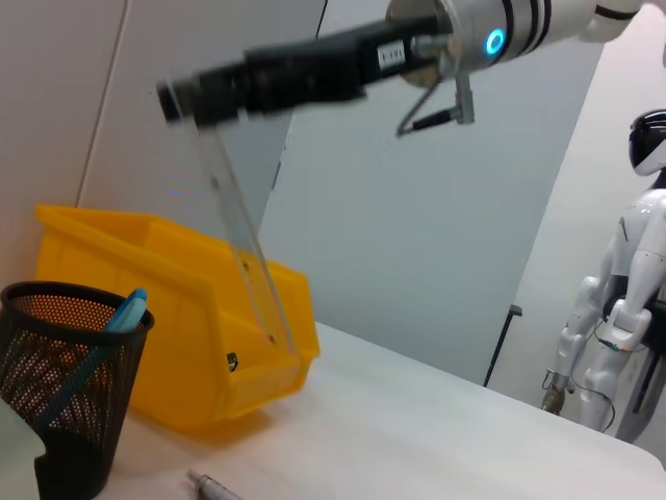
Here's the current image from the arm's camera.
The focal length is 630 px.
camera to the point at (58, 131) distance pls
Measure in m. Somewhere near 0.525 m.
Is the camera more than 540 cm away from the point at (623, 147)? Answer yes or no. No
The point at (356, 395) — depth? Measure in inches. About 26.0 in from the camera.
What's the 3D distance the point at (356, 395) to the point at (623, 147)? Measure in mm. About 2091 mm, straight-line.
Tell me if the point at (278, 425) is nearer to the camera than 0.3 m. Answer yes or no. No
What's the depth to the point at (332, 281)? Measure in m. About 0.963 m from the camera.
